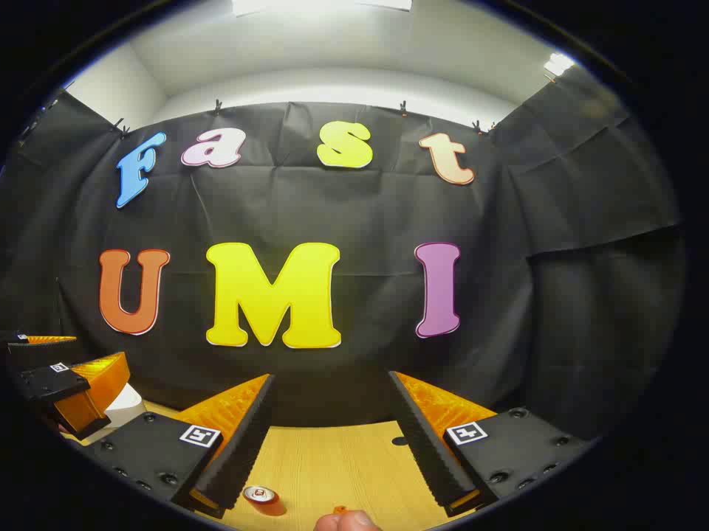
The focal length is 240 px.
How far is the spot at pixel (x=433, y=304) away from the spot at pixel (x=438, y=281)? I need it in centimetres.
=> About 7.5 centimetres apart.
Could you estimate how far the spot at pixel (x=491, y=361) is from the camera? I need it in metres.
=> The spot at pixel (x=491, y=361) sits about 0.634 metres away.
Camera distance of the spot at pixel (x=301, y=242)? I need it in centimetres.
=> The camera is 61.2 centimetres from the spot at pixel (x=301, y=242).
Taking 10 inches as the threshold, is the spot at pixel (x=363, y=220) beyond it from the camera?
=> yes
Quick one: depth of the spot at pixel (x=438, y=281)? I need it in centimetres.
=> Close to 64.4 centimetres.
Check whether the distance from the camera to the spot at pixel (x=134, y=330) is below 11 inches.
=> no
